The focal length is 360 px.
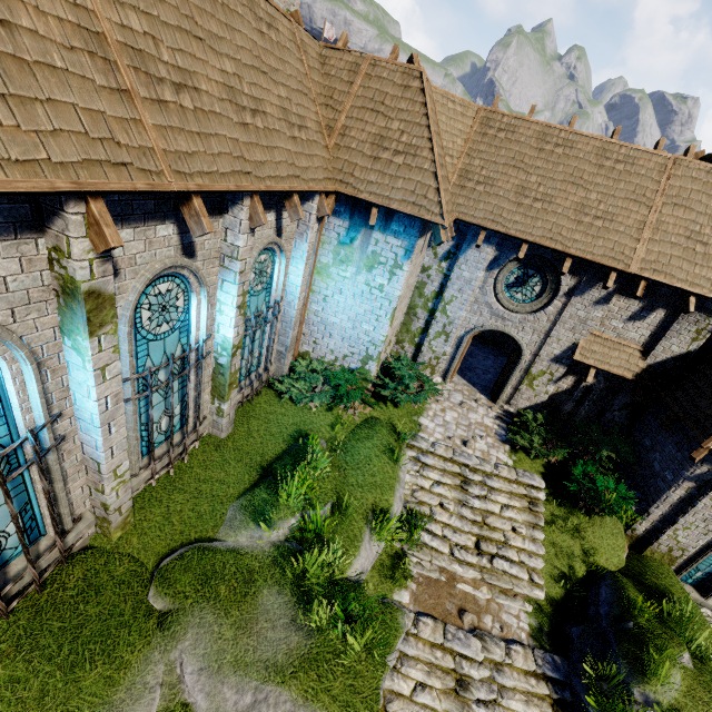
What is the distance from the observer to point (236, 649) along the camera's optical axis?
530 centimetres

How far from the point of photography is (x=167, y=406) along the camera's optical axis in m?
7.12

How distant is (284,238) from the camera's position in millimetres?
8859

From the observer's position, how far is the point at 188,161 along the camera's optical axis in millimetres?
4812

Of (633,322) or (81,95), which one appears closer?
(81,95)

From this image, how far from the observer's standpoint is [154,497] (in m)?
7.13

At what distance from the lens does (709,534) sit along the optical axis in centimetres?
1002

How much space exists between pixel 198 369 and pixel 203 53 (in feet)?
17.7

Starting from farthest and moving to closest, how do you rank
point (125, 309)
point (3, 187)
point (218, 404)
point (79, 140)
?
point (218, 404) → point (125, 309) → point (79, 140) → point (3, 187)

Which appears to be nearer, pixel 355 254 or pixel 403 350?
pixel 355 254

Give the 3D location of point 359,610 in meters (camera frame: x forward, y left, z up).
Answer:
(6.00, -0.07, -4.28)

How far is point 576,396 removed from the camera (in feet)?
41.6

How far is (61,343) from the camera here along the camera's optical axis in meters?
4.47

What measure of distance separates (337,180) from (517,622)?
12.3 meters

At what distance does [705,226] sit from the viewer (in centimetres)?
1026

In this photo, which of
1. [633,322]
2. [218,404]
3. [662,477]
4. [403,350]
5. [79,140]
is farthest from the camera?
[403,350]

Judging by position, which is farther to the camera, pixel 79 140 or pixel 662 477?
pixel 662 477

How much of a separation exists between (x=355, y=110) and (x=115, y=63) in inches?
267

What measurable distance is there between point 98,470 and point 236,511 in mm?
2778

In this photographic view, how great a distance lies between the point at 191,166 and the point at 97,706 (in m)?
7.09

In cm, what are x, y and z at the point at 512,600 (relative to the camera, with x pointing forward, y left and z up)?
(949, -417, -651)

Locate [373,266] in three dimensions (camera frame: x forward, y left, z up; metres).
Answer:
(10.21, -0.49, 2.57)

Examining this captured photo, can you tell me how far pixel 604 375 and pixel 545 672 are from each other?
8792 mm
